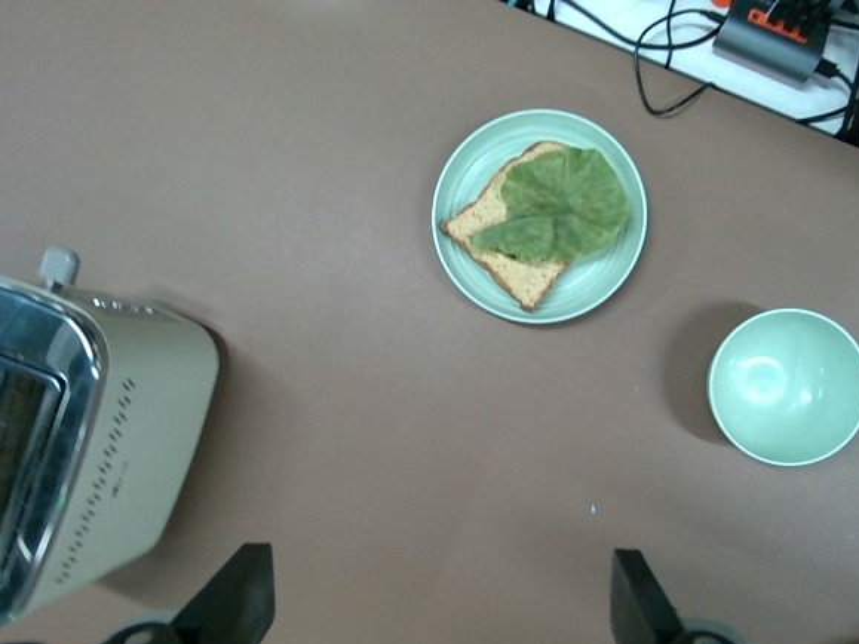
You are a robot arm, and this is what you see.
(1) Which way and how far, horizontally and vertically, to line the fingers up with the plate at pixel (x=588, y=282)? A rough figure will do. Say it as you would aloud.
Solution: Right: eleven centimetres, up: ten centimetres.
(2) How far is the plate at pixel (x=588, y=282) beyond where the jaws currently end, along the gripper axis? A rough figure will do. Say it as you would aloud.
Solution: Thirty-nine centimetres.
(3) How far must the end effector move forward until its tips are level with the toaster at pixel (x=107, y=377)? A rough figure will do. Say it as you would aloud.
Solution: Twenty-five centimetres.
